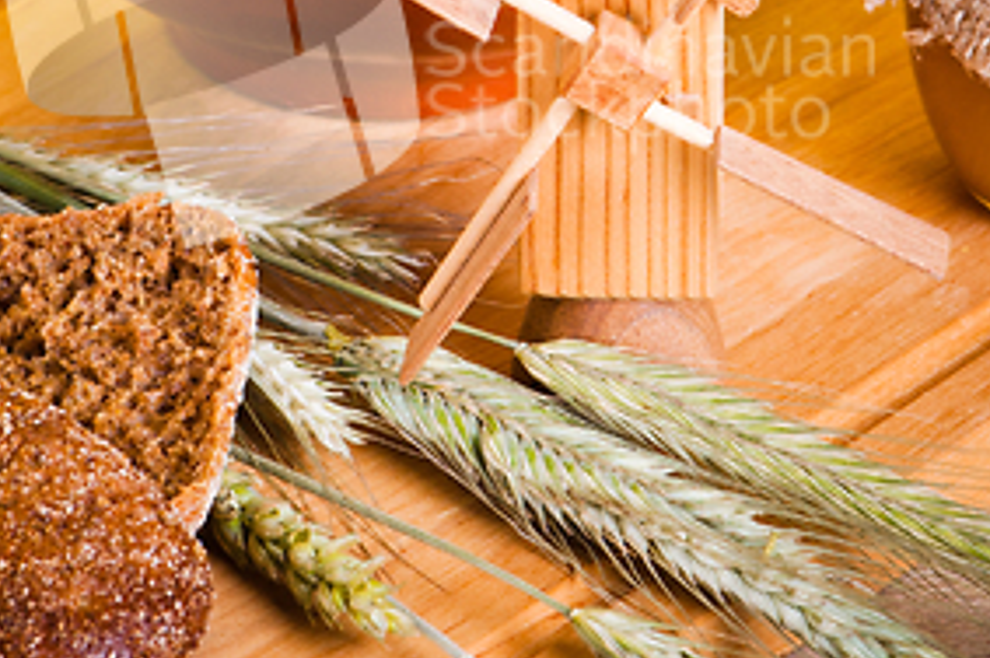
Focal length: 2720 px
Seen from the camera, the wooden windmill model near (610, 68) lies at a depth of 21.9 inches.
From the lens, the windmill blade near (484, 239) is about 22.1 inches away.
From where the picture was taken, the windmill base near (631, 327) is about 24.2 inches away.
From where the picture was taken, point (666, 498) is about 22.8 inches away.
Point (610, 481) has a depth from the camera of 22.8 inches.
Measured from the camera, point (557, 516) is 23.0 inches away.
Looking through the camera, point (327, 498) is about 23.6 inches away.
